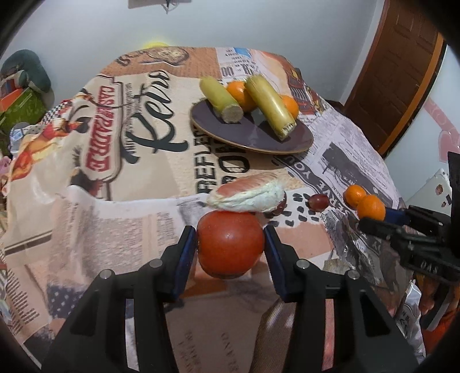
For the pomelo wedge versus the dark plate at <258, 137> in the camera frame, the vertical direction is down.
The dark plate at <258, 137> is offset from the red tomato at <230, 244>, in the camera's directions, by 4.1 centimetres right, 10.1 centimetres up and 14.8 centimetres forward.
Pushing the pomelo wedge to the dark plate at <258, 137> moves it, in depth from the camera, farther
